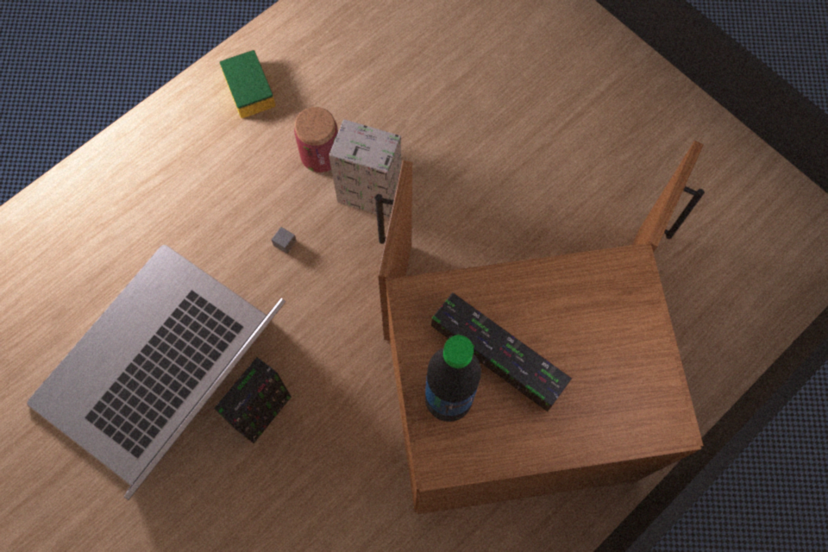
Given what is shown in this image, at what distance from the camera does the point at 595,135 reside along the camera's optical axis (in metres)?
1.594

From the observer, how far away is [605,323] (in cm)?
114.6

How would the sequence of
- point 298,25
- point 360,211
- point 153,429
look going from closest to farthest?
point 153,429
point 360,211
point 298,25

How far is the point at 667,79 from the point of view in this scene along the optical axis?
1635 mm

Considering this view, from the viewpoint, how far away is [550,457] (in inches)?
42.75

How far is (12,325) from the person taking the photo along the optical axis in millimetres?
1465

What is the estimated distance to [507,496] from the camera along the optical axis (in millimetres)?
1303

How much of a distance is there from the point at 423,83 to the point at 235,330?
1.875ft

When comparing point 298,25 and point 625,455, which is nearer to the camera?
point 625,455

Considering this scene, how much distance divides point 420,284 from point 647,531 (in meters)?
0.423

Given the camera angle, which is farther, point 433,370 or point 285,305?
point 285,305

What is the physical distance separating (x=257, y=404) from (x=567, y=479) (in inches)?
17.87

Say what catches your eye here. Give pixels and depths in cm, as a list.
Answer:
- jar (316,138): 146.1 cm
- sponge (247,84): 157.9 cm

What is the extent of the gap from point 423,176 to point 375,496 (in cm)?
55.8

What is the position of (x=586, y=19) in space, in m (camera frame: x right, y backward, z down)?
(0.329, -1.679, -0.488)

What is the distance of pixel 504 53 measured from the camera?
5.421 feet

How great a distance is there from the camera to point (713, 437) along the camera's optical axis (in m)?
1.293

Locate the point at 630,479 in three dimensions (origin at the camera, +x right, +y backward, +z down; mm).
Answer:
(327, -1337, 307)
